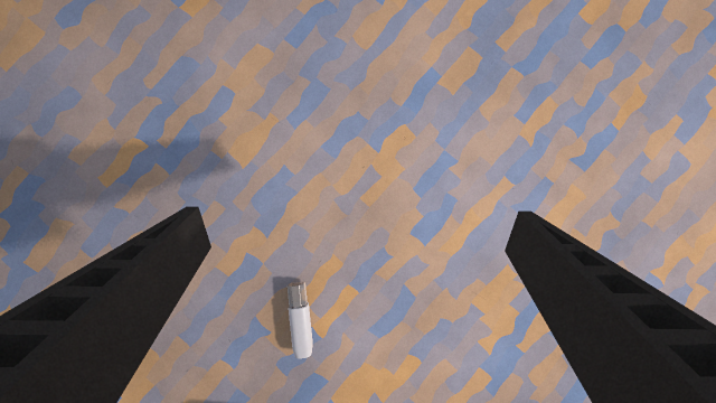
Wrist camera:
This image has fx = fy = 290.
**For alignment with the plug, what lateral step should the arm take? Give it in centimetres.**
3.9 centimetres left

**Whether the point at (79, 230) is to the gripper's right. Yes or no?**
no

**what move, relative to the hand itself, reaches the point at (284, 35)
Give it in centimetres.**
5.3 centimetres left; 5.5 centimetres up; 15.6 centimetres forward

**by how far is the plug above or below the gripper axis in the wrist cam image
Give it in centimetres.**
11.0 centimetres down

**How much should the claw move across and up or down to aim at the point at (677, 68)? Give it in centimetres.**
24.0 centimetres right; 3.3 centimetres up

